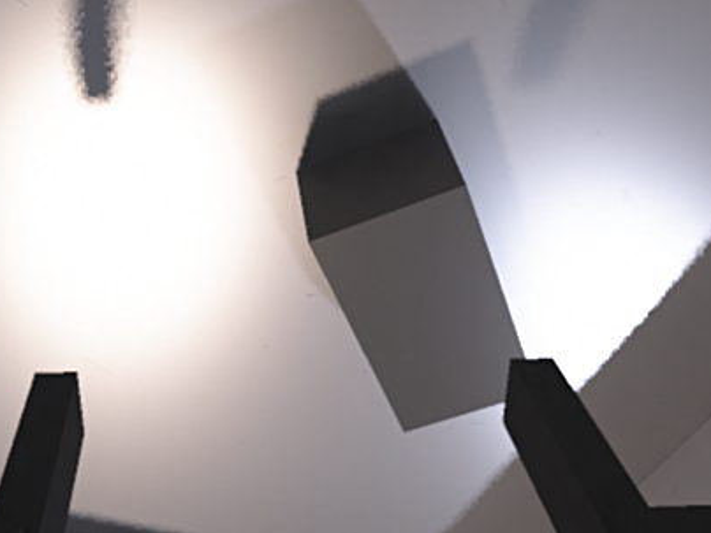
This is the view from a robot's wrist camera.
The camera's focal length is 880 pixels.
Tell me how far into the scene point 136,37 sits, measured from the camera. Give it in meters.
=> 0.140 meters
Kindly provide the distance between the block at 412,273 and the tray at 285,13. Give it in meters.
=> 0.049 meters
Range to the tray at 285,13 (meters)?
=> 0.142 meters
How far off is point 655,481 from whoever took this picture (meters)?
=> 0.237 meters
